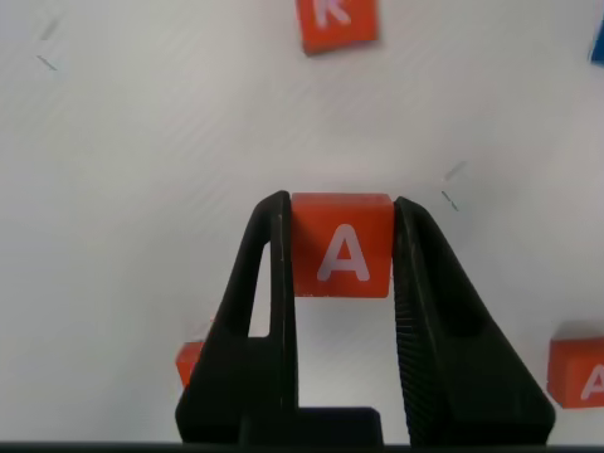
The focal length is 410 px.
> What's the depth to the spot at pixel (219,266) in centimetres?
19.4 cm.
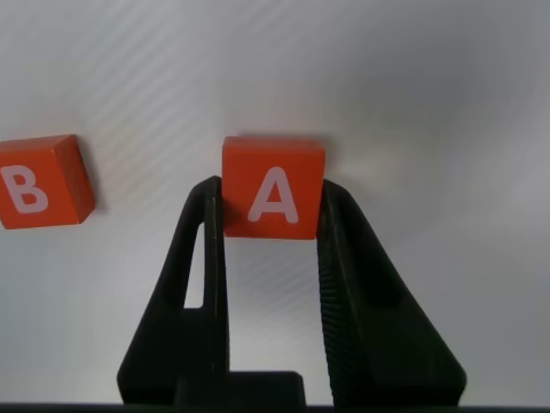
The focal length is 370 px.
> What's the depth to the blocks seen at (272,187) in centimetres?
11.0 cm.
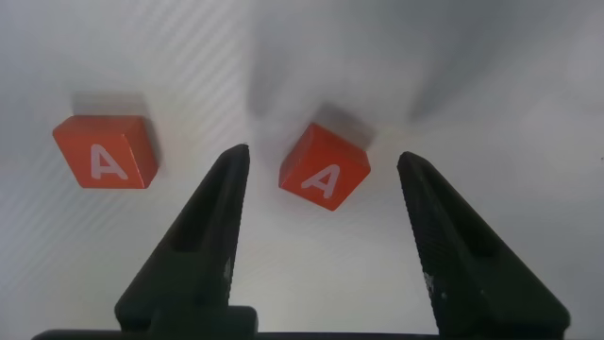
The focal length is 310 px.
> What's the depth to the block seen at (324,167) in centimetres?
12.7 cm.
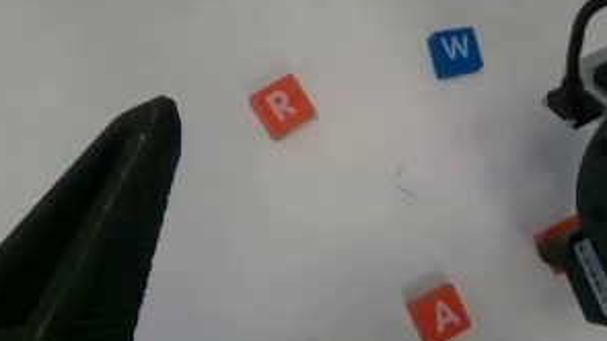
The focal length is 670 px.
> What's the depth to the spot at pixel (87,23) in centimetres?
40.9 cm.
